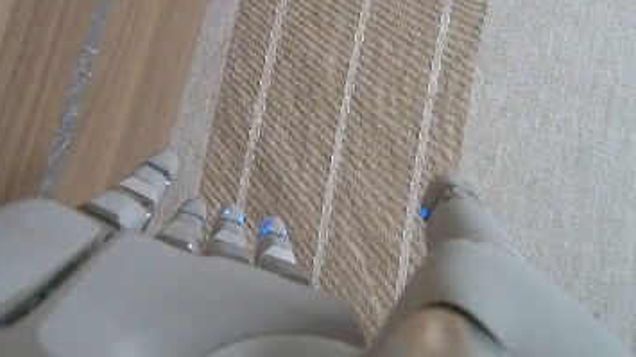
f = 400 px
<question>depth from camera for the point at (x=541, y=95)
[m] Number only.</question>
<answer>0.562</answer>
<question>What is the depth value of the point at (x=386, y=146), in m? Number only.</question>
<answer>0.519</answer>
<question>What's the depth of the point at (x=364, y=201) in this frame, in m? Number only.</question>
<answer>0.511</answer>
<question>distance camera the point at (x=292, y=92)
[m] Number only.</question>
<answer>0.503</answer>
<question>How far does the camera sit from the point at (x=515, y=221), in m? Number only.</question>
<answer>0.545</answer>
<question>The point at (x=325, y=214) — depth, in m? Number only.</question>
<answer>0.501</answer>
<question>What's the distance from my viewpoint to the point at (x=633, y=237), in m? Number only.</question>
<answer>0.575</answer>
